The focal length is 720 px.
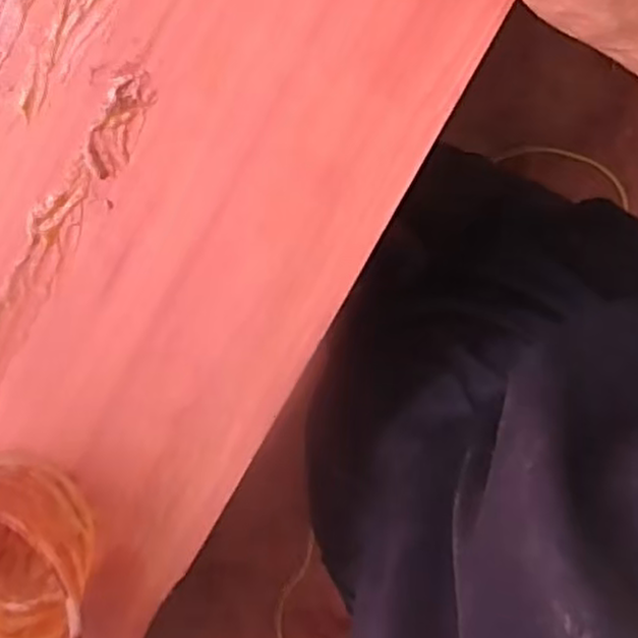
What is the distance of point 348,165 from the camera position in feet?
1.187

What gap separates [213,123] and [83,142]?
2.69 inches

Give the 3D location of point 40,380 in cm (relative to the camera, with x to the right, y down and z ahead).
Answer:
(-15.1, 3.1, 38.8)

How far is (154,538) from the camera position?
0.413m

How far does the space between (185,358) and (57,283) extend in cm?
7.9

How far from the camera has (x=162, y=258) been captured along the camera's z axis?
37.2cm

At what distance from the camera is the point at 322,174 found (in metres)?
0.363

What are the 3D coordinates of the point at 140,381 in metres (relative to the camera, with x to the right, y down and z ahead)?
(-0.096, 0.031, 0.389)

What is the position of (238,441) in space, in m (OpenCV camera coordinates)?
(-0.044, 0.062, 0.400)

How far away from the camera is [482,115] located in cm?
133.3

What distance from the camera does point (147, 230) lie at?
1.204 ft

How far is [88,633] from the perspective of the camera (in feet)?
1.384

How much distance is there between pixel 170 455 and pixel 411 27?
0.256m

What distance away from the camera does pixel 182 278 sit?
1.233ft

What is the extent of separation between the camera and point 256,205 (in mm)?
368

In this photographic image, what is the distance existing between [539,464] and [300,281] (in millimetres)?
147
